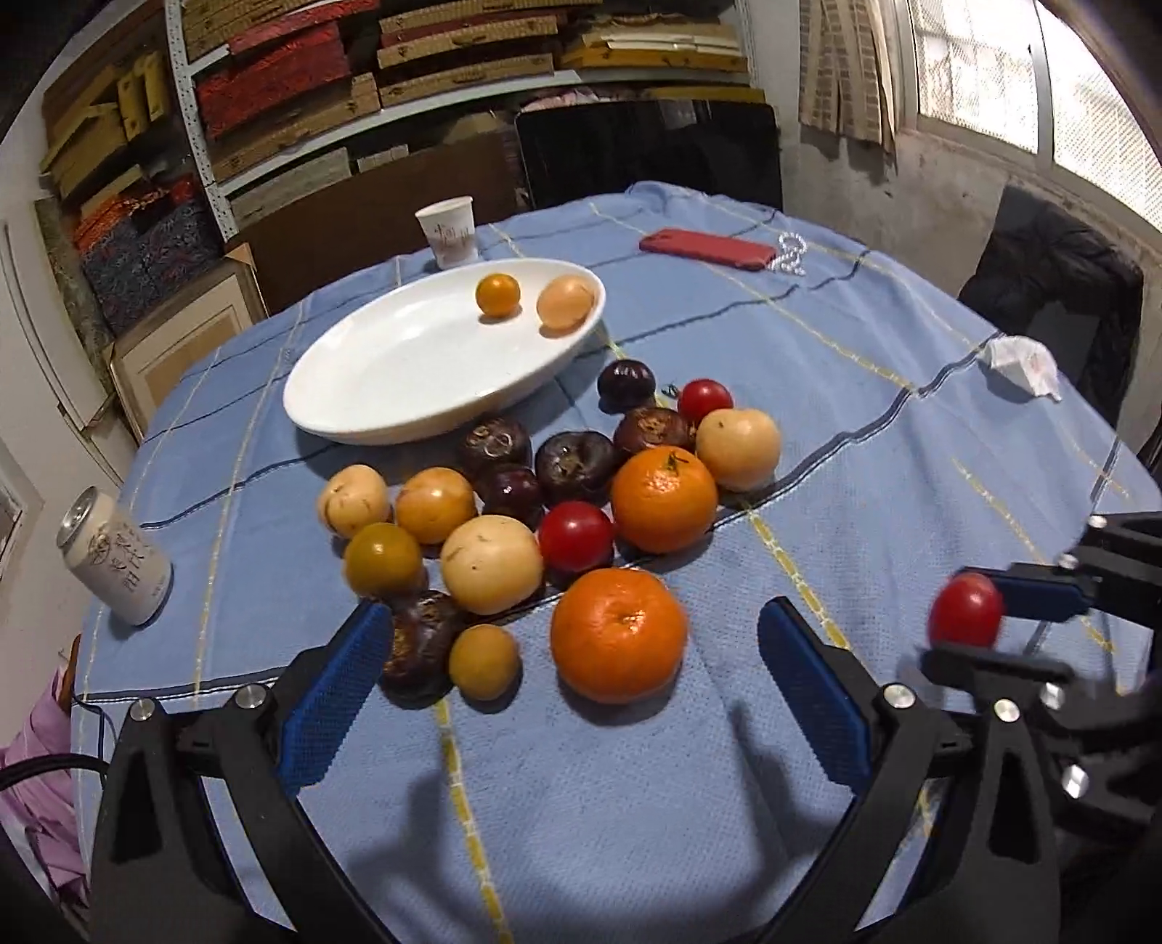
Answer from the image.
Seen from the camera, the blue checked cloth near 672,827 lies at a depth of 0.11 metres.
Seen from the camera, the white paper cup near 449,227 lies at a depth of 0.46 metres.
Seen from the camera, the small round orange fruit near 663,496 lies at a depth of 0.17 metres.
